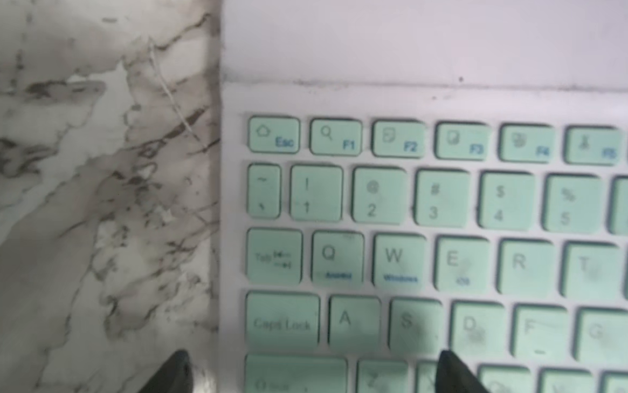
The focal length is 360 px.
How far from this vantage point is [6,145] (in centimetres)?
7.8

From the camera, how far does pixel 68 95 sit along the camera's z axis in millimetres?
82

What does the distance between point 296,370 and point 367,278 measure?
2.9cm

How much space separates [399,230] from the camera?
0.093 m

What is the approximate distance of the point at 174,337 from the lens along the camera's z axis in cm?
10.3

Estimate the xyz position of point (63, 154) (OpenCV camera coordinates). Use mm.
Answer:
(-60, -9, 84)

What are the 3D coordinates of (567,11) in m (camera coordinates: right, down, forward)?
(0.063, -0.043, 0.087)

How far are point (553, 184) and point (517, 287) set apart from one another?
26 mm

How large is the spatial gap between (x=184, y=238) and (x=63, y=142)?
0.037 meters

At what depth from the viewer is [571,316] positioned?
96 mm

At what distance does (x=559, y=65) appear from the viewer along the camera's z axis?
8.9 centimetres

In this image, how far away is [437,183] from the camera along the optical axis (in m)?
0.092

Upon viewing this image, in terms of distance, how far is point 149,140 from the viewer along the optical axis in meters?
0.092

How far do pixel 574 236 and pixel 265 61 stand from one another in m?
0.088

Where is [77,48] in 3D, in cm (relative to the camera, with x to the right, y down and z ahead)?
(-5.6, -3.3, 8.1)

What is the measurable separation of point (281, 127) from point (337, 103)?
1.5cm

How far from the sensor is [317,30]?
86 mm

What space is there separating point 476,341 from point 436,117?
53 mm
